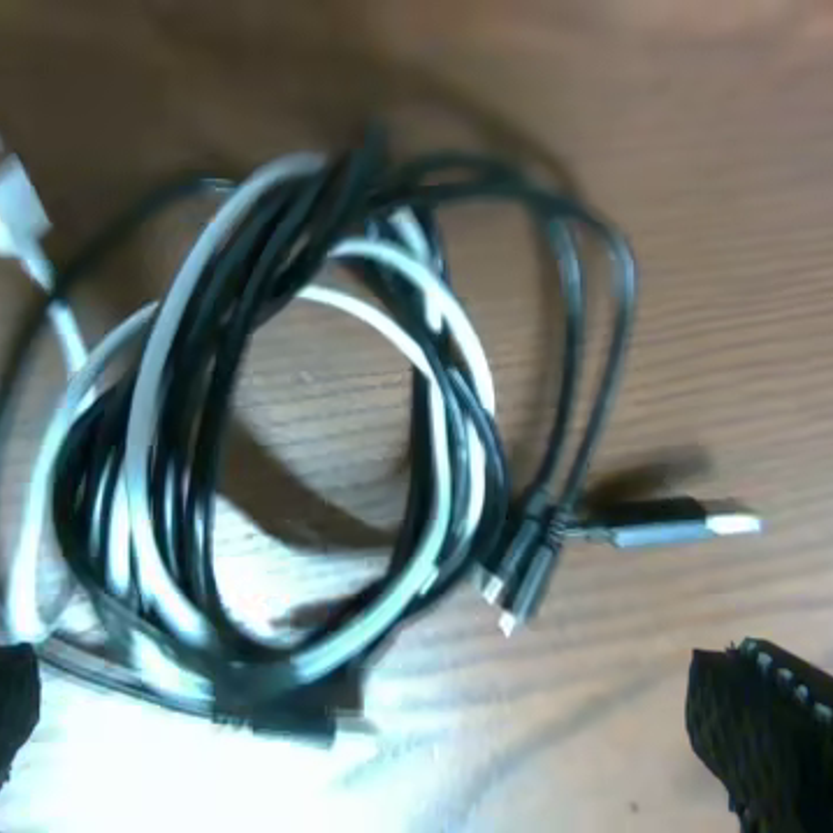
Q: Taking x to grow rightward, would the offset dx = x_centre - x_object for the silver-tipped plug located at <678, 527> be negative or positive? Return JSON.
A: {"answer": "negative"}
Q: After a left-right mirror of this image, would the silver-tipped plug located at <678, 527> sit in the left or right half? Return JSON.
A: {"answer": "left"}
